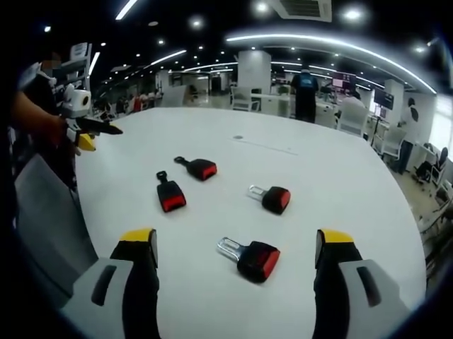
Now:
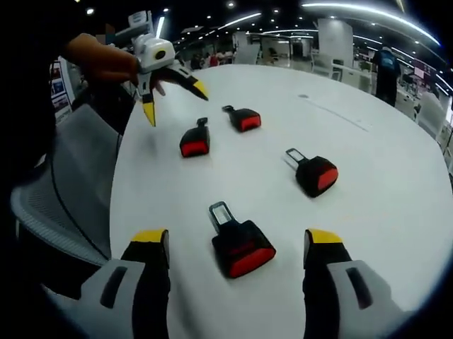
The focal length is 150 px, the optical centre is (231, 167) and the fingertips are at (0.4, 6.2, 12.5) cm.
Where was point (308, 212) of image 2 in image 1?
[281, 225]
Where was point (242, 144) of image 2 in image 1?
[208, 190]
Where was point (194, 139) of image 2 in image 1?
[172, 194]
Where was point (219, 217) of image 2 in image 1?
[231, 245]
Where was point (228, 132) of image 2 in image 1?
[192, 182]
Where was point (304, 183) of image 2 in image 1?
[270, 207]
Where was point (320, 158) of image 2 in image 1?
[276, 187]
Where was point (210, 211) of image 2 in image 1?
[218, 246]
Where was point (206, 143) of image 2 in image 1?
[183, 196]
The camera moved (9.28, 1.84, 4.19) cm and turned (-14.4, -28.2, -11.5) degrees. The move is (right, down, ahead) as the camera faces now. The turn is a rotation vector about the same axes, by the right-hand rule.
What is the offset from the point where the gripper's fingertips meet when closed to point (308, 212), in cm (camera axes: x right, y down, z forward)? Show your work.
Match in image 1: (281, 225)
Lens distortion: too large to triangulate
Depth by eye ≈ 16.2 cm
Right of the camera ≈ 9.5 cm
Down from the camera ≈ 5.5 cm
Offset = (right, down, depth) − fingertips = (9.5, 5.5, 16.2) − (0.4, 6.2, 12.5) = (9.1, -0.7, 3.7) cm
Between the fingers? no
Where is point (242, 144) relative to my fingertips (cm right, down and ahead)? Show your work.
Match in image 1: (208, 190)
Lens distortion: small
With the camera's turn undone = (208, 190) rotated by (14.4, 28.2, 11.5) degrees = (283, 154)
Disparity in x = 283 − 242 = 41 px
Pixels from centre = 283 − 231 = 52 px
Depth = (focal length × move right − pixels from centre × move ahead) ÷ disparity = (150 × 9.28 − 52 × 4.19) ÷ 41 = (1392 − 217.88) ÷ 41 = 1174.12 ÷ 41 = 28.6 cm
Right of the camera ≈ 2.2 cm
Down from the camera ≈ -4.5 cm
Offset = (right, down, depth) − fingertips = (2.2, -4.5, 28.6) − (0.4, 6.2, 12.5) = (1.8, -10.7, 16.1) cm
Between the fingers? no
